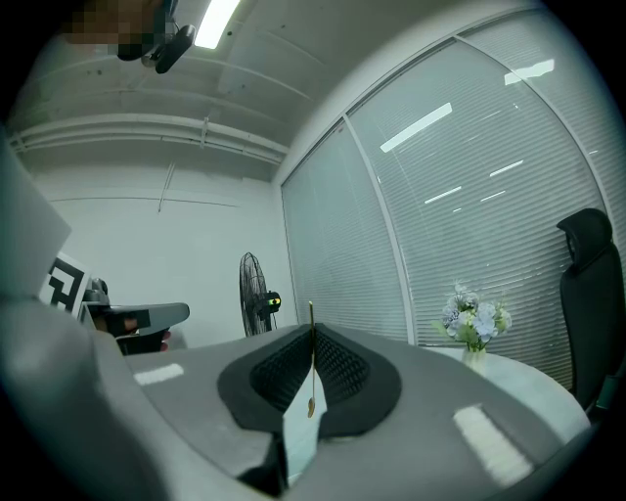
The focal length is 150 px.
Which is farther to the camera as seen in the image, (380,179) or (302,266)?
(302,266)

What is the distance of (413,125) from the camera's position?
0.599m

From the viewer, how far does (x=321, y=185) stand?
1212 millimetres

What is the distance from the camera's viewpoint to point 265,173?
204.6 centimetres

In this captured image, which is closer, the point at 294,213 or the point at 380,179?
the point at 380,179

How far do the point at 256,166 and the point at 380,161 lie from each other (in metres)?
1.894

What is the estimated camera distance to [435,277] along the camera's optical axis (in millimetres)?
571

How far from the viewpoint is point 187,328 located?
1.018 metres

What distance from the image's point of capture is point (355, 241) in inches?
37.19

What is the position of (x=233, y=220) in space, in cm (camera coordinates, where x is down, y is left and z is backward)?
(-33.5, 93.2, -157.9)

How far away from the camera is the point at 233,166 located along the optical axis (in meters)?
1.767

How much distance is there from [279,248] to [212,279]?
0.818 meters

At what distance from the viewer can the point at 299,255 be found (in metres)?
1.454

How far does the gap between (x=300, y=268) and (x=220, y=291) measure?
2.744 ft

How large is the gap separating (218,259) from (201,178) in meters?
1.066

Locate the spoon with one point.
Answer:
[311, 406]

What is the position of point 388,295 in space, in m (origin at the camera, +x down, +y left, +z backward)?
(0.253, -0.417, -0.753)

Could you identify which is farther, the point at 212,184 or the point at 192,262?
the point at 212,184
